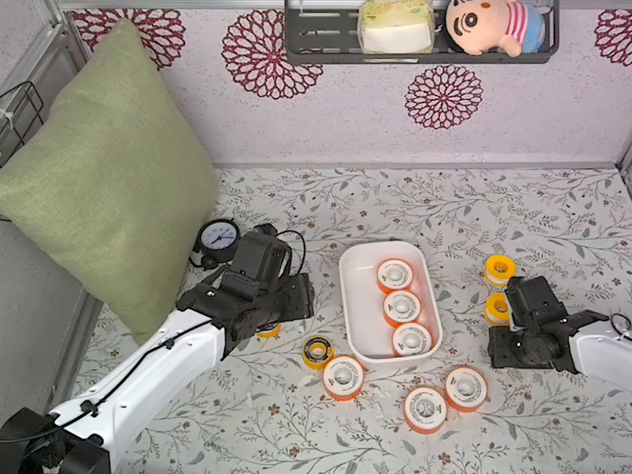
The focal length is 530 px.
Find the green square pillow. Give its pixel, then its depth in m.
(119, 210), 0.817 m
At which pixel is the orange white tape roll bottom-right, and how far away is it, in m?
(466, 387), 0.903 m
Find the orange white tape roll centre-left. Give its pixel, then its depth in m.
(343, 377), 0.910 m
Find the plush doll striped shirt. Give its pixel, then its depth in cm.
(488, 21), 86.3 cm
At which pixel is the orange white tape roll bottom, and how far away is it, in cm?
(425, 409), 87.9 cm
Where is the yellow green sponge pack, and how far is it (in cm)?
(389, 25), 92.3 cm
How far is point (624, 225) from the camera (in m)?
1.132
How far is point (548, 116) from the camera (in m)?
1.189
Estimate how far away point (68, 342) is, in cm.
101.2
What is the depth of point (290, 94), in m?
1.140
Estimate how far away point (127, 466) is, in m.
0.826
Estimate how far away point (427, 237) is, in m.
1.115
